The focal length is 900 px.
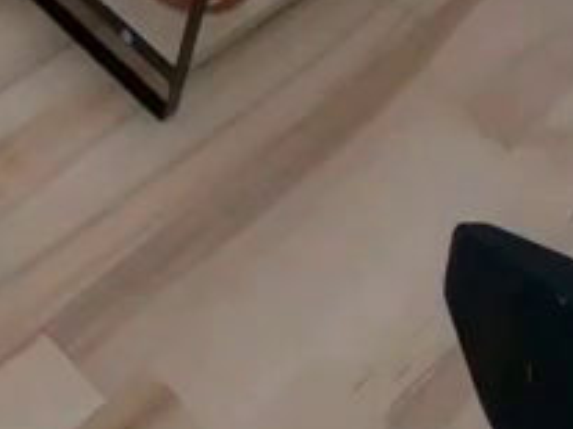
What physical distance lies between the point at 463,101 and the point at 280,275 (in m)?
0.171

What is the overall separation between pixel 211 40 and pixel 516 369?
0.391 m

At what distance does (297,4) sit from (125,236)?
199mm

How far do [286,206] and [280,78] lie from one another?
84 mm

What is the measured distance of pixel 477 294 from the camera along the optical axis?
0.106 m

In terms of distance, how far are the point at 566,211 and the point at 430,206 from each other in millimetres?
80

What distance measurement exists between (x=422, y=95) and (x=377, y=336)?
0.159 metres

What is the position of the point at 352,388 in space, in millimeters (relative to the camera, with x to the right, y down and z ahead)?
(28, 81, 445)

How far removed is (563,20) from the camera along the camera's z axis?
614mm

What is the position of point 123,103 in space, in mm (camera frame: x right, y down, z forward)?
(-91, -61, 487)

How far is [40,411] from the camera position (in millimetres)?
397

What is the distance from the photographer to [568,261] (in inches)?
3.95

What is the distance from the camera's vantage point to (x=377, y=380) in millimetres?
450

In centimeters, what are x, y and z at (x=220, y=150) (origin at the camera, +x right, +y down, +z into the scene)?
(-3.8, -3.5, 48.9)

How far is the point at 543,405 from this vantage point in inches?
3.73

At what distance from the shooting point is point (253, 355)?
1.437 ft

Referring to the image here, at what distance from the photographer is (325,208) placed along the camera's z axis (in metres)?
0.489

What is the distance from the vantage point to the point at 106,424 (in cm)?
40.3
